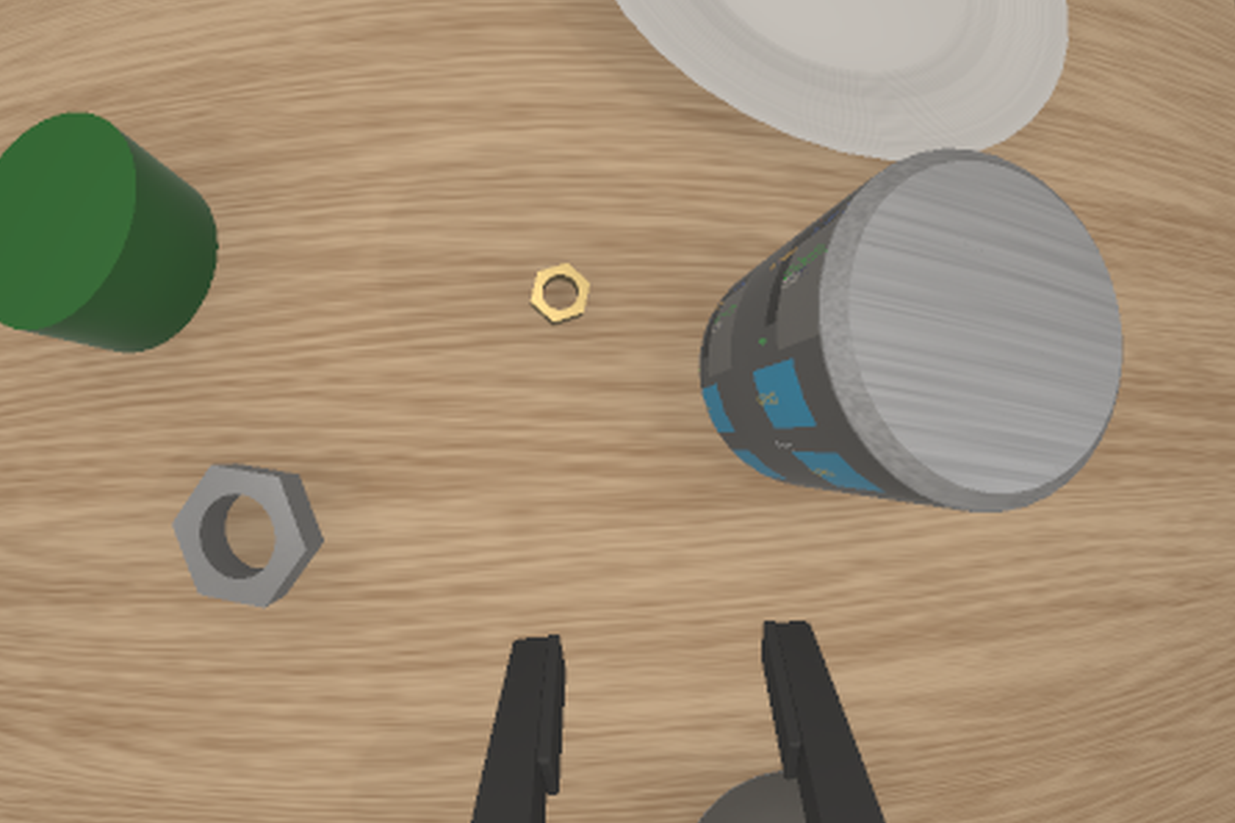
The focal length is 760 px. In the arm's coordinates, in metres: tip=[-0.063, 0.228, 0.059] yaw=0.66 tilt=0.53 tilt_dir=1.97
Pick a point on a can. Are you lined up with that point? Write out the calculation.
Can: at (923, 342)
Spot straight below the gripper: (607, 562)
Gap right in the picture ≈ 0.050 m
Gap up in the picture ≈ 0.053 m
Picture right, in the arm's axes = (cos(yaw), sin(yaw)) = (cos(0.66), sin(0.66)) = (0.790, 0.613)
Picture up, in the arm's axes = (-sin(yaw), cos(yaw)) = (-0.613, 0.790)
Move = gap right × picture right + gap up × picture up = 0.050 × (0.790, 0.613) + 0.053 × (-0.613, 0.790) = (0.007, 0.073) m
New position = tip + move = (-0.063, 0.228) + (0.007, 0.073) = (-0.056, 0.301) m
Distance to move = √(0.007² + 0.073²) = 0.073 m
Lined up (within 0.02 m)? 0.073 ≥ 0.02, so no
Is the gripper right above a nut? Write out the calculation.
Nut: at (574, 281)
Spot straight below the gripper: (607, 562)
Gap right in the picture ≈ -0.007 m
Gap up in the picture ≈ 0.086 m
Picture right, in the arm's axes = (cos(yaw), sin(yaw)) = (cos(0.66), sin(0.66)) = (0.790, 0.613)
Picture up, in the arm's axes = (-sin(yaw), cos(yaw)) = (-0.613, 0.790)
Move = gap right × picture right + gap up × picture up = -0.007 × (0.790, 0.613) + 0.086 × (-0.613, 0.790) = (-0.058, 0.064) m
New position = tip + move = (-0.063, 0.228) + (-0.058, 0.064) = (-0.121, 0.292) m
Distance to move = √((-0.058)² + 0.064²) = 0.086 m
Lined up (within 0.02 m)? 0.086 ≥ 0.02, so no
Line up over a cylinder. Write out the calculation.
Cylinder: at (89, 239)
Spot straight below the gripper: (607, 562)
Gap right in the picture ≈ -0.136 m
Gap up in the picture ≈ 0.099 m
Picture right, in the arm's axes = (cos(yaw), sin(yaw)) = (cos(0.66), sin(0.66)) = (0.790, 0.613)
Picture up, in the arm's axes = (-sin(yaw), cos(yaw)) = (-0.613, 0.790)
Move = gap right × picture right + gap up × picture up = -0.136 × (0.790, 0.613) + 0.099 × (-0.613, 0.790) = (-0.168, -0.005) m
New position = tip + move = (-0.063, 0.228) + (-0.168, -0.005) = (-0.231, 0.223) m
Distance to move = √((-0.168)² + (-0.005)²) = 0.168 m
Lined up already (within 0.02 m)? 0.168 ≥ 0.02, so no
